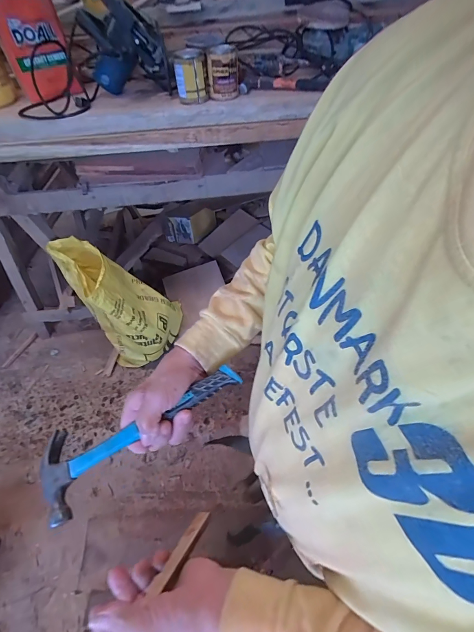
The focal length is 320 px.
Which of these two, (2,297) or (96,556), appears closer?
(96,556)

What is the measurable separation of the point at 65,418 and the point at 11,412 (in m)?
0.267

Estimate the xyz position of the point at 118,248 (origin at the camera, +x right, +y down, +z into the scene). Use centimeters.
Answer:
(-79.4, -45.5, 213.7)

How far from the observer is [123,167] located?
1074 millimetres

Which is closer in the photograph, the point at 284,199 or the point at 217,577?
the point at 284,199

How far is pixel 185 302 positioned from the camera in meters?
1.634

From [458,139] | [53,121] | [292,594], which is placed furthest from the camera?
[53,121]

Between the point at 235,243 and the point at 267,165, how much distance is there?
29.05 inches

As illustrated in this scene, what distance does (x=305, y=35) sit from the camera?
991 millimetres

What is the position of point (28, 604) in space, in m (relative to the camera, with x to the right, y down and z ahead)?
(-0.679, 0.940, 1.038)

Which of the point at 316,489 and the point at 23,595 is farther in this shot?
the point at 23,595

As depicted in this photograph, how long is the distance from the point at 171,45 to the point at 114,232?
4.055 feet

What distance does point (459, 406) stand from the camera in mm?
145

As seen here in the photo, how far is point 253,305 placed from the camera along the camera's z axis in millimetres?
428

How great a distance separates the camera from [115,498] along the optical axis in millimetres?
1183

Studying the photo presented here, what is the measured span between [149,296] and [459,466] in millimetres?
1297

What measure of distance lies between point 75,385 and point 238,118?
1.271 m

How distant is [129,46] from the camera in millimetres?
898

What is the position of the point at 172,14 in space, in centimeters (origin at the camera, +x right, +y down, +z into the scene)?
(-22.8, -106.2, 112.0)

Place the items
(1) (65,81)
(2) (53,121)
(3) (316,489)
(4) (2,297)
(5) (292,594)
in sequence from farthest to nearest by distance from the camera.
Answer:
(4) (2,297)
(1) (65,81)
(2) (53,121)
(5) (292,594)
(3) (316,489)

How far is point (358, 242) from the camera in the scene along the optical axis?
182mm

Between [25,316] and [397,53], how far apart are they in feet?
5.715

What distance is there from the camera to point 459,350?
13.4cm
